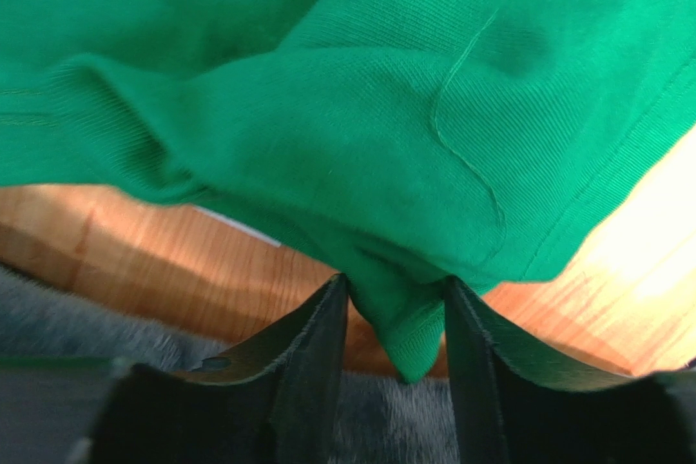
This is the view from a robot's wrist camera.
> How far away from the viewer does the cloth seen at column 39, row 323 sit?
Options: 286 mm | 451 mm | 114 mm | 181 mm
114 mm
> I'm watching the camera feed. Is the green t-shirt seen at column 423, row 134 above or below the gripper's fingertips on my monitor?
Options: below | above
above
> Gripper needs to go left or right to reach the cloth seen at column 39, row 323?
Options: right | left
left
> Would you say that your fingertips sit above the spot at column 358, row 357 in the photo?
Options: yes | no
yes
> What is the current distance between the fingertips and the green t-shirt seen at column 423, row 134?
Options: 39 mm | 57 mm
57 mm
